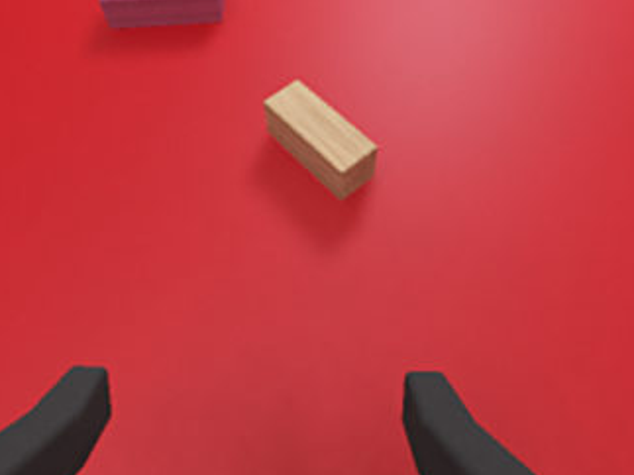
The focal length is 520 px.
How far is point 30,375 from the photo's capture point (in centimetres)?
22.7

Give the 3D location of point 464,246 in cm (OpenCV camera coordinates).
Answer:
(6.8, 0.4, 25.1)

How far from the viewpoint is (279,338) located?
0.233 meters

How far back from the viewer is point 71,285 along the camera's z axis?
0.246 meters

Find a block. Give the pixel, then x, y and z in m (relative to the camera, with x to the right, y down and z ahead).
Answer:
(320, 140), at (0.002, -0.047, 0.251)

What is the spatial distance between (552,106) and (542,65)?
31 millimetres

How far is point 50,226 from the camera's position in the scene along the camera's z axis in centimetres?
26.2

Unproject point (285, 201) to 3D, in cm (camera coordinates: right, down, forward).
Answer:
(-1.6, -1.9, 26.5)

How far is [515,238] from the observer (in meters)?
0.253

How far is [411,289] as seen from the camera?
0.242 meters

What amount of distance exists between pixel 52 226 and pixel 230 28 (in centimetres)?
16.6

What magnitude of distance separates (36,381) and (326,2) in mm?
275

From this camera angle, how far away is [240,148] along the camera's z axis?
28.2 cm

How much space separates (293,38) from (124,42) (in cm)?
11.0

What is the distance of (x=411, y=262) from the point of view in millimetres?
248
